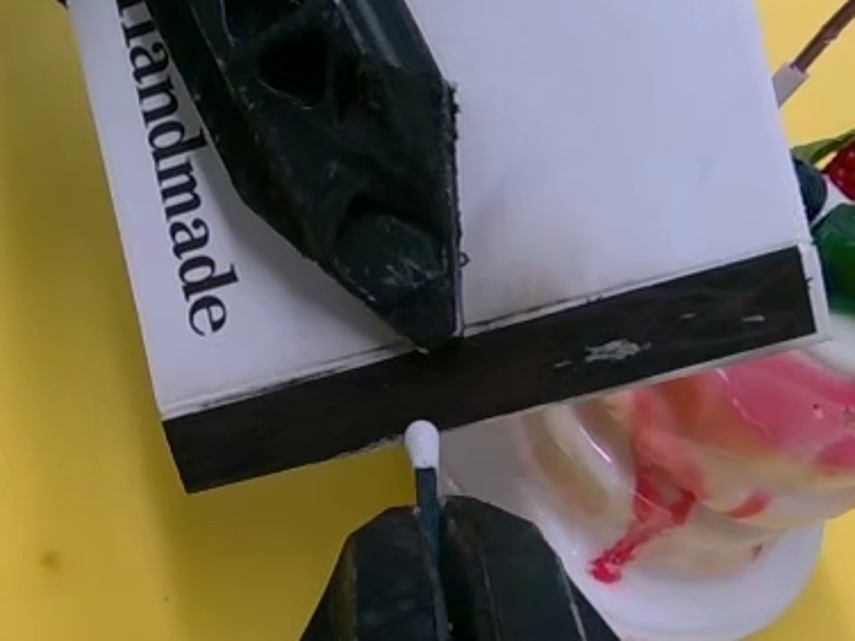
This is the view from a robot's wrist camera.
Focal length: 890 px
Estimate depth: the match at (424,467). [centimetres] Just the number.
10.8
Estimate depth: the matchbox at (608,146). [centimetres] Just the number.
10.8
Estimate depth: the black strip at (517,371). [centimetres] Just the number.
10.9
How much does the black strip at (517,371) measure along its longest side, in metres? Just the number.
0.083
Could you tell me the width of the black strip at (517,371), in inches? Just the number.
0.4
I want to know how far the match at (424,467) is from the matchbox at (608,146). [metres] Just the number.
0.046
